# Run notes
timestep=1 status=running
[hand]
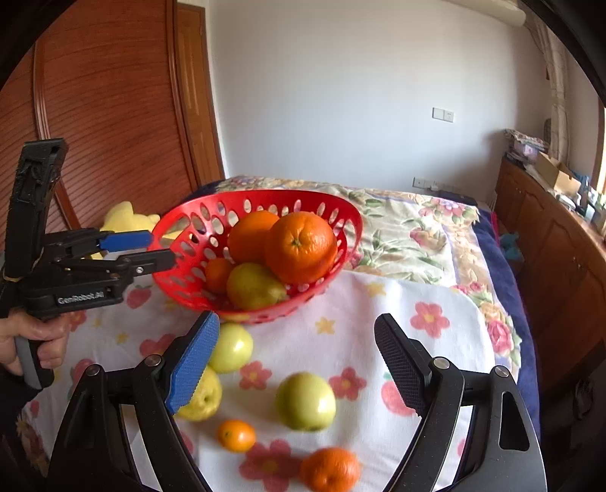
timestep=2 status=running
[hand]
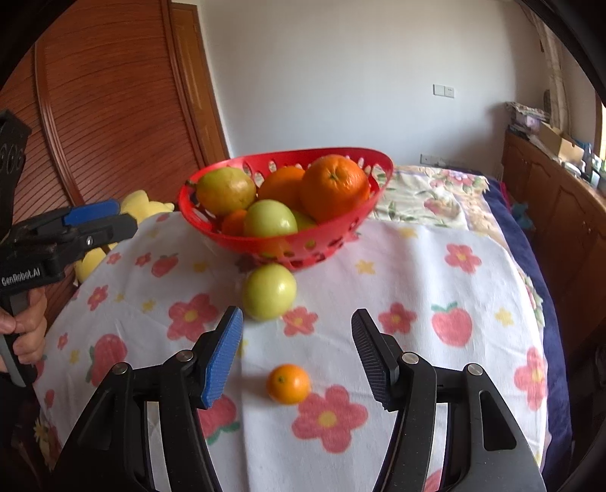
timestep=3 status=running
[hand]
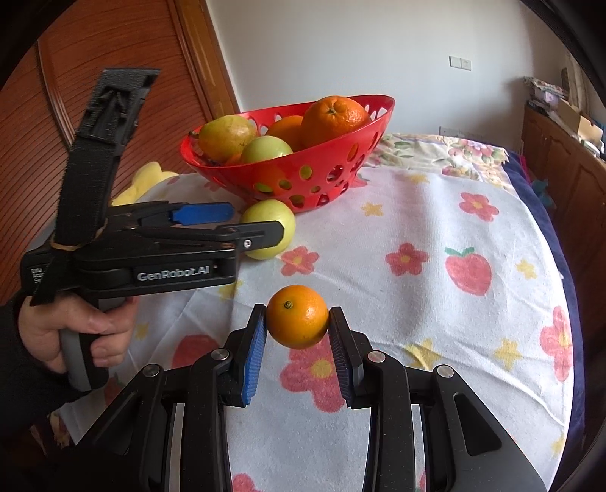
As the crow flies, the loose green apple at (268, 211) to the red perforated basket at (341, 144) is 79 mm.
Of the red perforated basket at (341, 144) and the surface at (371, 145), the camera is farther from the surface at (371, 145).
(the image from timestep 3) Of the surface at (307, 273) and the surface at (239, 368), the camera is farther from the surface at (307, 273).
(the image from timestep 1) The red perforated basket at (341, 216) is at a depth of 276 mm.
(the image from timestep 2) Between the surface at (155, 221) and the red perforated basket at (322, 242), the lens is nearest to the red perforated basket at (322, 242).
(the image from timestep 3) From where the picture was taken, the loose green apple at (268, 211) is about 189 mm away.
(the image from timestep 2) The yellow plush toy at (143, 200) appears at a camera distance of 589 mm.
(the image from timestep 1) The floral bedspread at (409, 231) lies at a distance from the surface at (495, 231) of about 505 mm.
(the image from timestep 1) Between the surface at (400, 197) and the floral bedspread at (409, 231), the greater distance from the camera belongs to the surface at (400, 197).
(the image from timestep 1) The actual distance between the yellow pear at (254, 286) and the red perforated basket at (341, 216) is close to 131 mm.
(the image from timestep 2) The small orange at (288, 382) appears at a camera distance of 139 mm.
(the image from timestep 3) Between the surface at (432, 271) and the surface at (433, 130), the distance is 1858 mm.
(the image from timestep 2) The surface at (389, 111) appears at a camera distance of 1448 mm.
